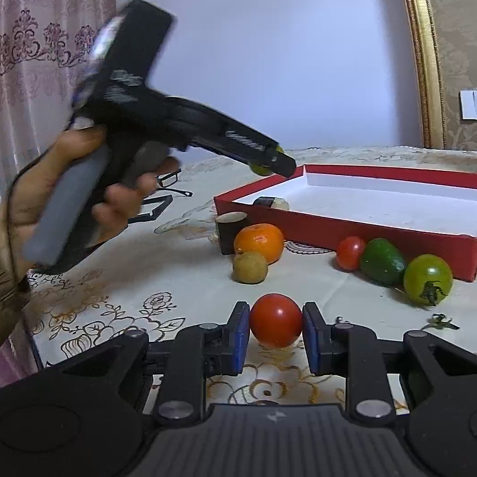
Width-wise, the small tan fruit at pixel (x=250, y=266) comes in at 3 cm.
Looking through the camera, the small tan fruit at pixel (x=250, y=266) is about 26 cm away.
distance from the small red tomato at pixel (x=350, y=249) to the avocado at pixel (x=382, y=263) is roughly 4 cm
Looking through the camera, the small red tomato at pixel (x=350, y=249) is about 26 cm away.
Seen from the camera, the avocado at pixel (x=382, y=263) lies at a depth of 23 cm.
